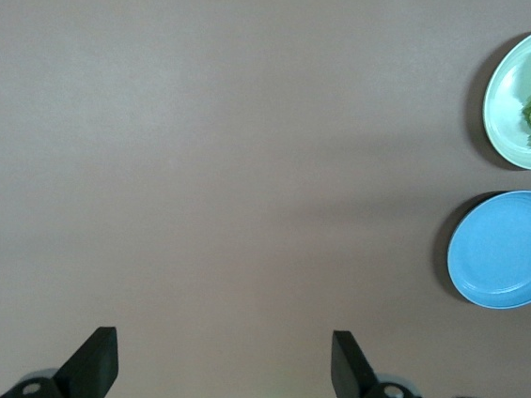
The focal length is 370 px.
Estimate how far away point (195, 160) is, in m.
0.56
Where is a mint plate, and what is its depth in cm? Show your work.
Pixel: (507, 104)
Opposite edges: (514, 48), (514, 163)
Size in the image = 163 - 48 = 115 px
Real size ≈ 16.0 cm
Distance = focal length × real size / size in the image = 370 × 16.0 / 115 = 51.5 cm
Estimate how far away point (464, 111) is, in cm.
53.5
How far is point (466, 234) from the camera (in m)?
0.57
